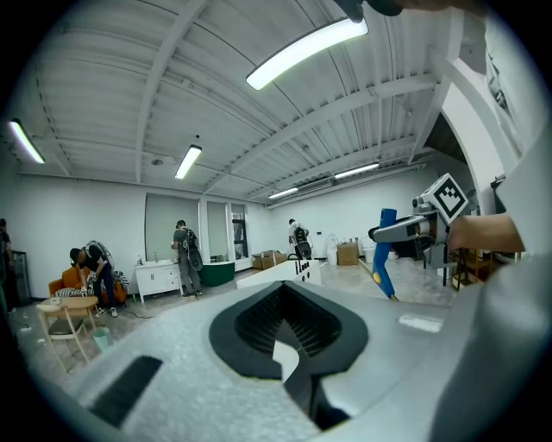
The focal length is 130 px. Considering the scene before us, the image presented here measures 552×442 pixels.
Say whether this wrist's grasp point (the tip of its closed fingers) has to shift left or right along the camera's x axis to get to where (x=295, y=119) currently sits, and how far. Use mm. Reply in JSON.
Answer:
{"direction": "right", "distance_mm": 244}

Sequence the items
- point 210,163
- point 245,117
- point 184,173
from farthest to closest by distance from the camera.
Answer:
point 210,163 > point 184,173 > point 245,117

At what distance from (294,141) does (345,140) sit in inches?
43.26

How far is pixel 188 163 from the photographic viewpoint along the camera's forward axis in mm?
1920

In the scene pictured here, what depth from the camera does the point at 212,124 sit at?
1.601 meters

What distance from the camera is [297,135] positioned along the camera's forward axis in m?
2.180

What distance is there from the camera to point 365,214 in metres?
3.931

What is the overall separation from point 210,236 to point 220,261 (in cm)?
87.9

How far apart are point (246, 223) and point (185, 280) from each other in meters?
3.094

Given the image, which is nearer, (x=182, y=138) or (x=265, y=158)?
(x=182, y=138)

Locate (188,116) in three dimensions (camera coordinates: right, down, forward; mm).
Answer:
(-1277, -1446, 1317)

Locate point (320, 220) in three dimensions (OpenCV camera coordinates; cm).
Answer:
(155.1, 5.7, 481.9)

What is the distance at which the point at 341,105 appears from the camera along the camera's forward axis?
135.6cm

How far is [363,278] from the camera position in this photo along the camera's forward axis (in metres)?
2.354

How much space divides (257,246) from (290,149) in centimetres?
387.2

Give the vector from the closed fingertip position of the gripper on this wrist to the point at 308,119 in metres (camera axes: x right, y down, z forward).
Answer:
(0.426, -1.556, 1.554)

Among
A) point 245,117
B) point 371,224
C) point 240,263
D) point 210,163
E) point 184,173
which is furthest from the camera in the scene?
point 240,263

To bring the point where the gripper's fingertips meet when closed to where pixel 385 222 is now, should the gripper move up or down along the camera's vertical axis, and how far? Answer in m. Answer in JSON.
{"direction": "up", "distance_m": 0.047}

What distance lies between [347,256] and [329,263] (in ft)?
2.297

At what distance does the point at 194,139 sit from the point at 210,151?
435mm

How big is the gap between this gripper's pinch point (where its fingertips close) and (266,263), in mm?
4485

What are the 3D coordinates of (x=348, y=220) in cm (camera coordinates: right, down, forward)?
(241.6, 5.3, 423.4)

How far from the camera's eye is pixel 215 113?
1.417 m

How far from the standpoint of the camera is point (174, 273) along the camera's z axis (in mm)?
2391

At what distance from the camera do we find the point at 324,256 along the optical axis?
4.668 meters

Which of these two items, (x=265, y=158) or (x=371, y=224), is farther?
(x=371, y=224)

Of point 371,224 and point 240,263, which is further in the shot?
point 240,263
